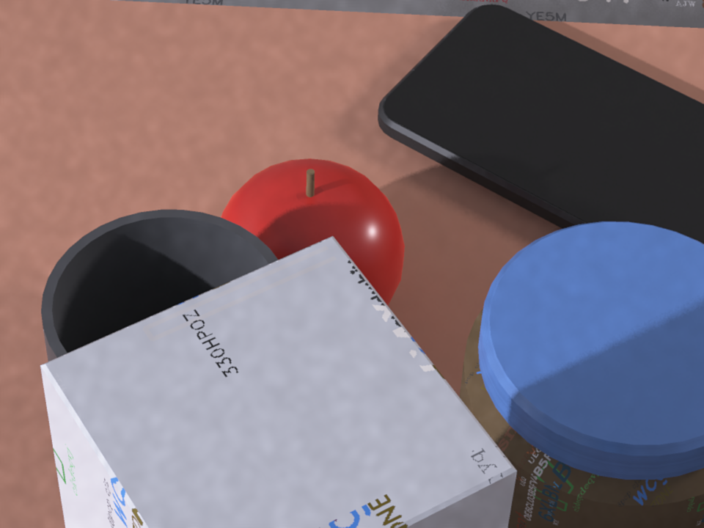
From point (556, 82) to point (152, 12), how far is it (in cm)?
15.4

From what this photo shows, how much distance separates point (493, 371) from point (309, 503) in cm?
15.1

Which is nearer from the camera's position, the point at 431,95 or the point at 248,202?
the point at 248,202

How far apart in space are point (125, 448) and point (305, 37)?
37.2 centimetres

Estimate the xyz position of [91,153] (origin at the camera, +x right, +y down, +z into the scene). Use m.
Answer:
(-0.092, -0.039, 0.691)

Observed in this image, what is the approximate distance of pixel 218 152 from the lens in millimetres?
693

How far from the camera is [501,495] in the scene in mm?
385

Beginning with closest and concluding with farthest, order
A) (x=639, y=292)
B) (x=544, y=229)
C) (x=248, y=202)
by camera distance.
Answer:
(x=639, y=292) → (x=248, y=202) → (x=544, y=229)

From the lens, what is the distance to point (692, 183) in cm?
67.9

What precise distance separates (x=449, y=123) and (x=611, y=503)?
8.48 inches

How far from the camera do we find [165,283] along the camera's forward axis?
1.903 feet

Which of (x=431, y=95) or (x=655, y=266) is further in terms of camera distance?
(x=431, y=95)

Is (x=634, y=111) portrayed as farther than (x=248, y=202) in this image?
Yes

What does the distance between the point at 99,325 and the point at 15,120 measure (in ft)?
0.479

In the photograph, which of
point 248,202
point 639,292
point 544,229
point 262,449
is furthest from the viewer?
point 544,229

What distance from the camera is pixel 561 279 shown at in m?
0.535

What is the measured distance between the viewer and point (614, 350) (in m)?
0.520

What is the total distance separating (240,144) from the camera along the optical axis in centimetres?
69.6

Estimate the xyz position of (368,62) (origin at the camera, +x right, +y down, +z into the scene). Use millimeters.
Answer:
(6, -74, 724)

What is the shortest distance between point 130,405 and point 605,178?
325mm

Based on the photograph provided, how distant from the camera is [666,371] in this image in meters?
0.516

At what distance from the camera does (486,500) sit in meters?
0.383

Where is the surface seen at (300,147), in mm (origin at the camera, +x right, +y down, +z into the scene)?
(-18, -41, 696)
